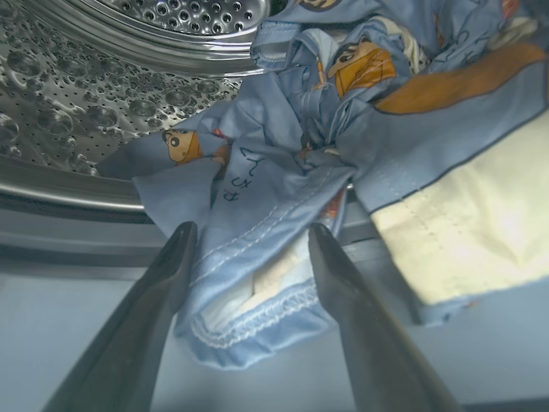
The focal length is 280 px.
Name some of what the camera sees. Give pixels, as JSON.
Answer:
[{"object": "clothes", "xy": [264, 200]}]

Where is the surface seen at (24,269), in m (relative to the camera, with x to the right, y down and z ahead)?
(-0.104, 0.026, 0.110)

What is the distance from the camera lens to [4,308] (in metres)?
0.101

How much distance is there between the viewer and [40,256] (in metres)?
0.115

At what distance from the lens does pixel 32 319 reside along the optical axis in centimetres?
10.5

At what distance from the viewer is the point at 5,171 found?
0.389ft

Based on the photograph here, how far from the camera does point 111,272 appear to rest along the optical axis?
12.8cm

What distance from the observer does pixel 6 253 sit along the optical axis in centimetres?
10.7

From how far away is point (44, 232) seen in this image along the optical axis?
0.119m

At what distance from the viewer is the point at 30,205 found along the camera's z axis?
0.121 meters

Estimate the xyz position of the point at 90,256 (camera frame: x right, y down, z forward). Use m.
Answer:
(-0.085, 0.024, 0.126)

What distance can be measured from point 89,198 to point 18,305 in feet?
0.180
